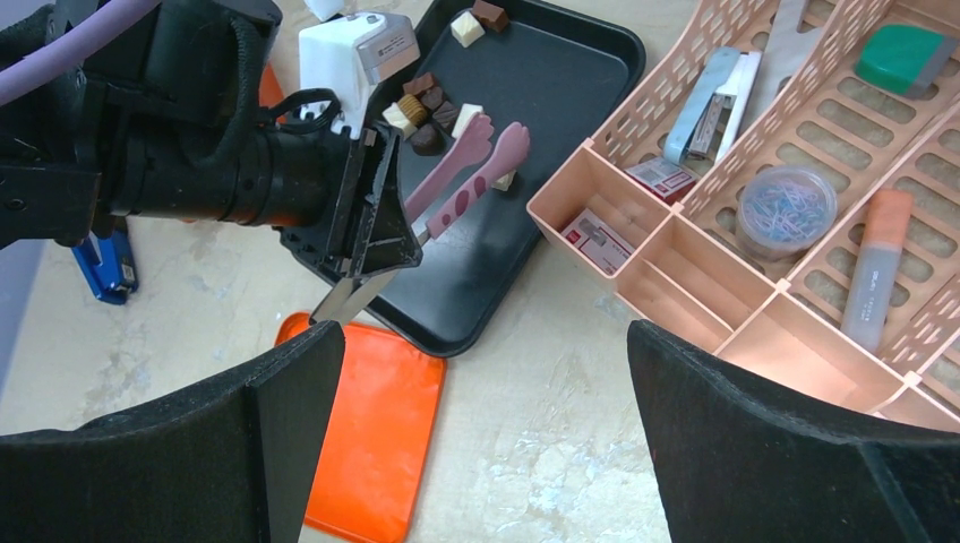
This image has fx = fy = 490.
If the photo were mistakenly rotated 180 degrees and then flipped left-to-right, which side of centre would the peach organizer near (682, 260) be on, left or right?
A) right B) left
A
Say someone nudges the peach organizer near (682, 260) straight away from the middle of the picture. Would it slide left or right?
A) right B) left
A
